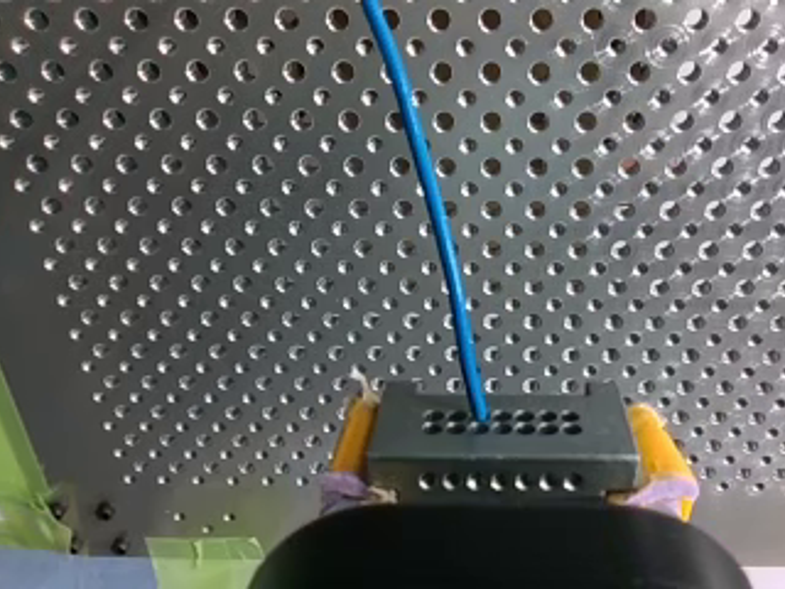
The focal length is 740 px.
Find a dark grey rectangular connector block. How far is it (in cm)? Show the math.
Pixel: (553, 450)
Edge pixels: (371, 442), (634, 442)
Apparent span = 634 - 371 = 263 px
Actual span: about 3.9 cm
Distance from the camera = focal length * actual span / apparent span = 740 * 3.9 / 263 = 11.0 cm
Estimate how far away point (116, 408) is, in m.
0.390
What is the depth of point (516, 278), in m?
0.342
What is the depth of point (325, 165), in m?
0.315
